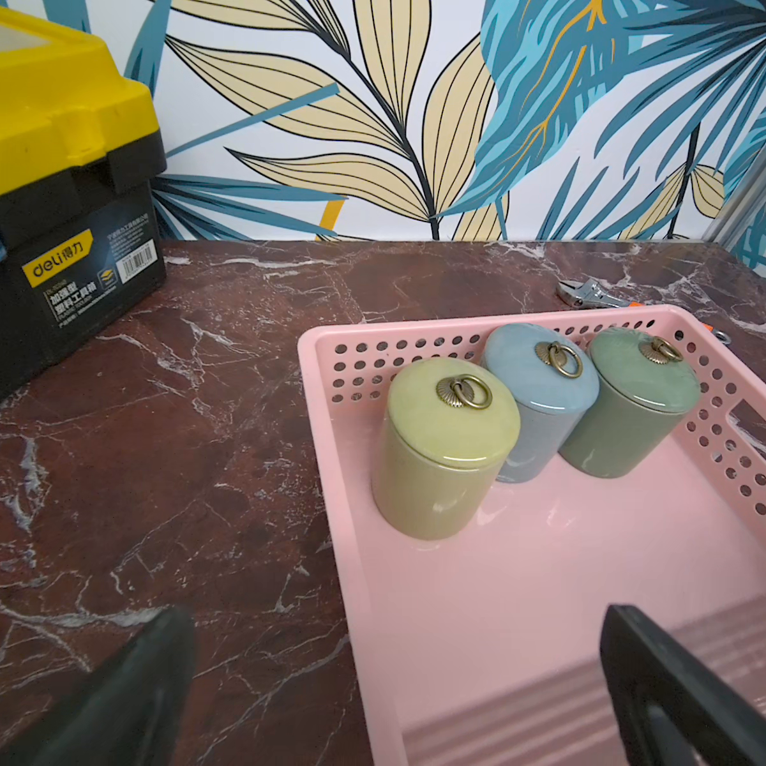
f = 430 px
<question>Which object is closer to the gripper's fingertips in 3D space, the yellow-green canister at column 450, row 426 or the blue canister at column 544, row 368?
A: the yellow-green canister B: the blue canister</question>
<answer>A</answer>
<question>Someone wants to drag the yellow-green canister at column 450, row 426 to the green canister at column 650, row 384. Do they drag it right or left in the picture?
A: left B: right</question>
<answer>B</answer>
